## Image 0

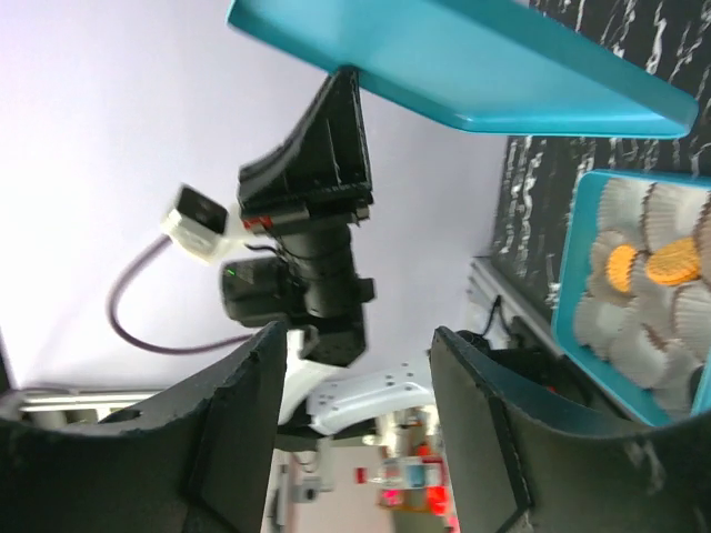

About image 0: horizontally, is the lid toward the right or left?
Right.
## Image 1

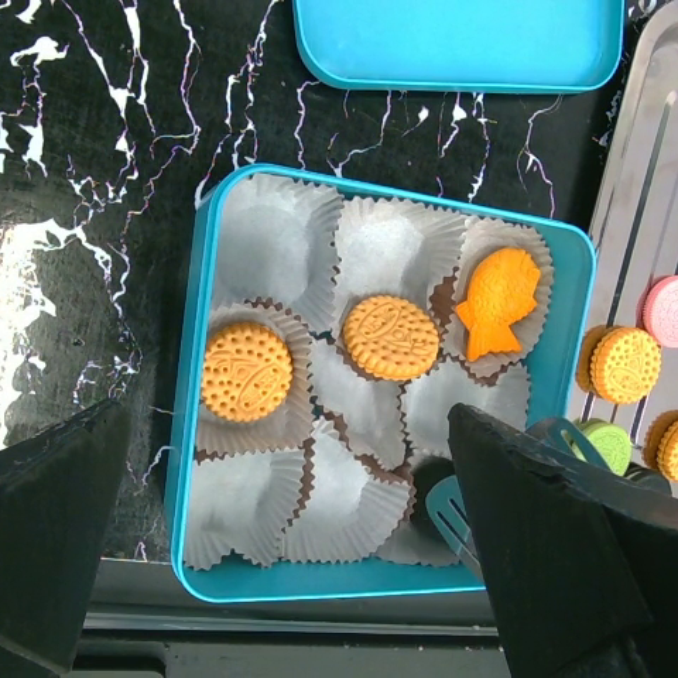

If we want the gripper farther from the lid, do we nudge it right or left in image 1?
Left.
